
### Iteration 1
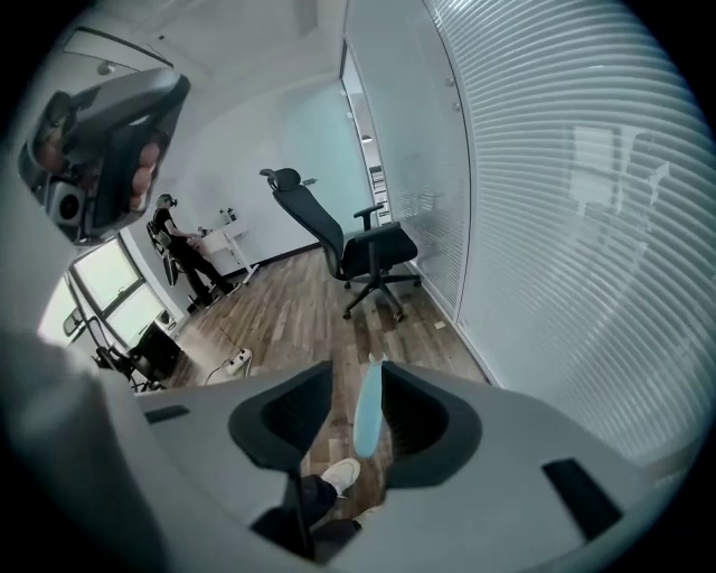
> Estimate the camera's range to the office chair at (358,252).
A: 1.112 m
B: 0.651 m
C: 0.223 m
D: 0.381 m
A: 1.112 m

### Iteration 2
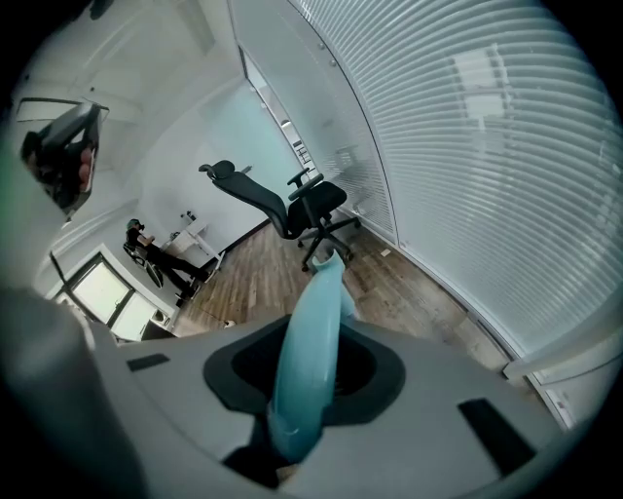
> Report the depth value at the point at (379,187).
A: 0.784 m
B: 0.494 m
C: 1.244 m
A: 0.784 m
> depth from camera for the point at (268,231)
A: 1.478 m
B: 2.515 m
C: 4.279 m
B: 2.515 m
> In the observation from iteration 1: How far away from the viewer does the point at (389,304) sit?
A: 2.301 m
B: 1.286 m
B: 1.286 m
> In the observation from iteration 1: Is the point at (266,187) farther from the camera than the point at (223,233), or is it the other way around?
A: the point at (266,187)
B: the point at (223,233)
A: the point at (266,187)
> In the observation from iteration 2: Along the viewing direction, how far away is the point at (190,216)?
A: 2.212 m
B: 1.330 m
A: 2.212 m
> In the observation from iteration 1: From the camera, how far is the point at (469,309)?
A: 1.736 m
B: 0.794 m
B: 0.794 m
